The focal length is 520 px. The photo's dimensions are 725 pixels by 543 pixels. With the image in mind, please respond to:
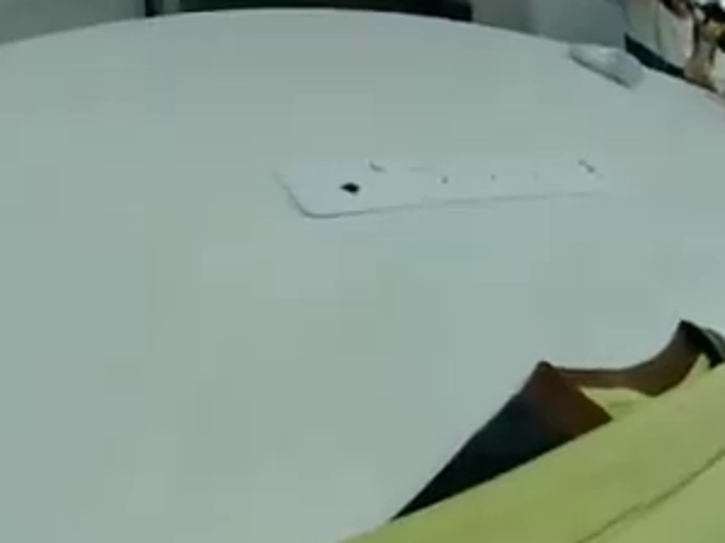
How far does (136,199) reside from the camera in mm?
246

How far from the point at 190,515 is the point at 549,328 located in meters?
0.166

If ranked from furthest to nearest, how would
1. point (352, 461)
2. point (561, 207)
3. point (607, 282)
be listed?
1. point (561, 207)
2. point (607, 282)
3. point (352, 461)

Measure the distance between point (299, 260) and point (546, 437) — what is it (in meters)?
0.125

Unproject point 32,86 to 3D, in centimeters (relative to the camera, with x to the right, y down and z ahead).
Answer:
(-29.6, -19.4, 39.9)

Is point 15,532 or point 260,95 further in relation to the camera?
point 260,95

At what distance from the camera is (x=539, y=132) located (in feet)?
1.411

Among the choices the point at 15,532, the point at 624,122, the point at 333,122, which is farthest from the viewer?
the point at 624,122

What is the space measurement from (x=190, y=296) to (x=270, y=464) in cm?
8.1

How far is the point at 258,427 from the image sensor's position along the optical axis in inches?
6.02

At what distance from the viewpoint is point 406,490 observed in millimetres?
145

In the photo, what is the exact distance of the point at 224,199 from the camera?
0.255 metres

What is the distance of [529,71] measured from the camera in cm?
64.6

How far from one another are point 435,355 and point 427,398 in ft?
0.071

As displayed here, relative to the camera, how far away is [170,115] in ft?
1.127

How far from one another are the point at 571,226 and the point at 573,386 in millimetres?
140

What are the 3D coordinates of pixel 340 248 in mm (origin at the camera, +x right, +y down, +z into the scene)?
(-10, -10, 235)

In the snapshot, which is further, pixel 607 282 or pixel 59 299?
pixel 607 282

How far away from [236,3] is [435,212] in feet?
6.826

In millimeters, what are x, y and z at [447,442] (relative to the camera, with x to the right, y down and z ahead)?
(30, 54, 162)

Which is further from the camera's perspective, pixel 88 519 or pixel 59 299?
pixel 59 299

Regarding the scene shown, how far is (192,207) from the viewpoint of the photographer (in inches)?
9.71

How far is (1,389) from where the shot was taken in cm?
14.3
